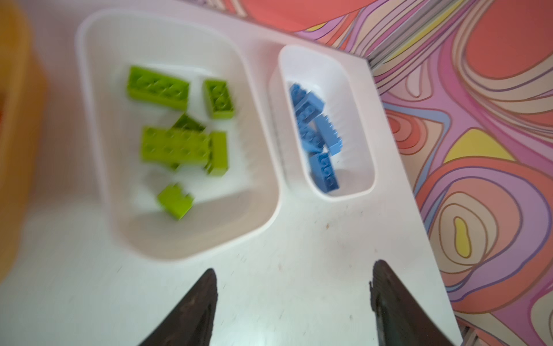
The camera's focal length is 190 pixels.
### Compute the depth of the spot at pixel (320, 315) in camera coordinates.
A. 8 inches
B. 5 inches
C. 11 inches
C

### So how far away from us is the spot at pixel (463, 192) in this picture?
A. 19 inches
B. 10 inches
A

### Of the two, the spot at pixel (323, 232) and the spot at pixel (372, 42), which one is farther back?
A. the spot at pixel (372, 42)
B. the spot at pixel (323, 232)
A

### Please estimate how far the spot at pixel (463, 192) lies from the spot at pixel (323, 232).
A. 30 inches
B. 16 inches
B

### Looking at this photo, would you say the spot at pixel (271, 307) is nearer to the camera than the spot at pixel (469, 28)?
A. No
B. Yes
B

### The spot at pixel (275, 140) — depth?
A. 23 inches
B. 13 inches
B

